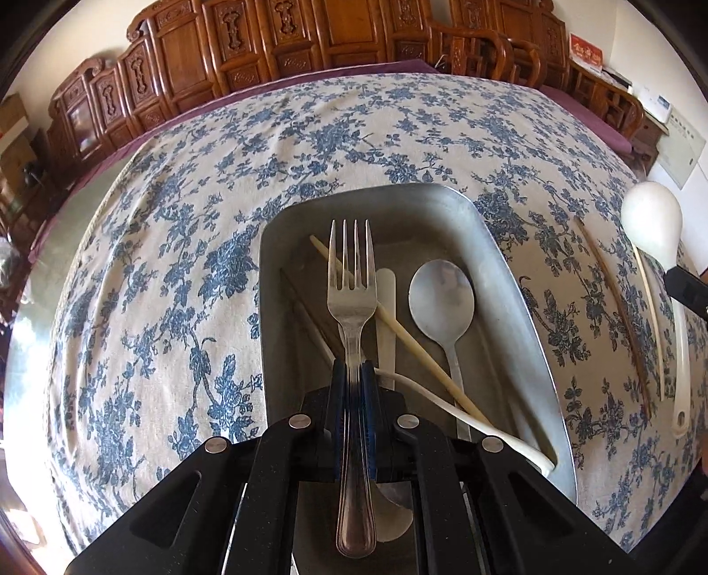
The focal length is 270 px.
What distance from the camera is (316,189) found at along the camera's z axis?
0.23 metres

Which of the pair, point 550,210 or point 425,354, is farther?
point 550,210

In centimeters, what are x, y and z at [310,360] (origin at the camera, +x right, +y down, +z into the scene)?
(-2.6, 3.6, 16.0)

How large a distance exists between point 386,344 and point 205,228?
20.2 centimetres

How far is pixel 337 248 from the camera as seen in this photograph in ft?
0.53

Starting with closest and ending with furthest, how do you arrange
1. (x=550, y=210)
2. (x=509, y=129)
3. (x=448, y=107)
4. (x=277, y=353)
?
(x=277, y=353)
(x=550, y=210)
(x=509, y=129)
(x=448, y=107)

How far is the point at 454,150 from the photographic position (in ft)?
0.83

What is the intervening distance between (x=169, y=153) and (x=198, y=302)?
359mm

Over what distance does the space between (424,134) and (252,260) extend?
9.60 inches

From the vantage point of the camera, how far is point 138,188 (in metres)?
0.30

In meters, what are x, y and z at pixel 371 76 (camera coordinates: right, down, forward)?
(0.035, -0.447, 0.405)

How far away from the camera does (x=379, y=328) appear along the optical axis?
150 mm

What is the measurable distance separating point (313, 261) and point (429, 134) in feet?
0.74

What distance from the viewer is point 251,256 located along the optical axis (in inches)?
8.01

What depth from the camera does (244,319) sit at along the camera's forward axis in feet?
0.58

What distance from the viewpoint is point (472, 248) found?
15.0cm

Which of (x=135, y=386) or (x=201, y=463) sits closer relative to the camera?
(x=201, y=463)
